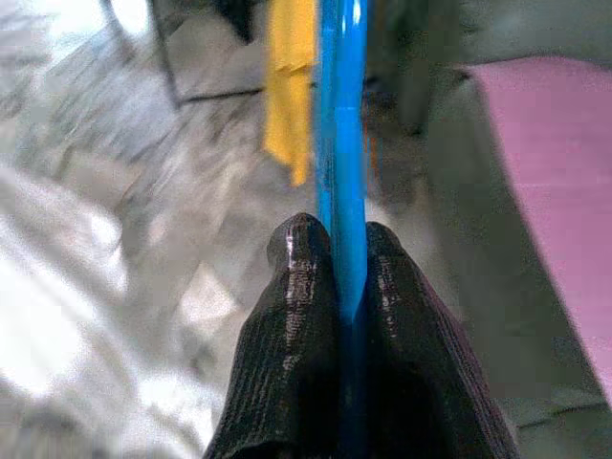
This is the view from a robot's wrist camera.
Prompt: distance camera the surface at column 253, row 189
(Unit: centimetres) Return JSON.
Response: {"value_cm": 111.1}

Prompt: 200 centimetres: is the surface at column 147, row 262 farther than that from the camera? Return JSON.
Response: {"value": false}

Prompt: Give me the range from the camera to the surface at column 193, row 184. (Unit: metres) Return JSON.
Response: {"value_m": 1.124}

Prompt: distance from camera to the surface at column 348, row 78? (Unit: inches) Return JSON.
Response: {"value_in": 2.9}

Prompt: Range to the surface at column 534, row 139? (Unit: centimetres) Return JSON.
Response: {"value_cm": 59.8}

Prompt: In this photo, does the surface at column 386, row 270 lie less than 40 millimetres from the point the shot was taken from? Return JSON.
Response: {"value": false}

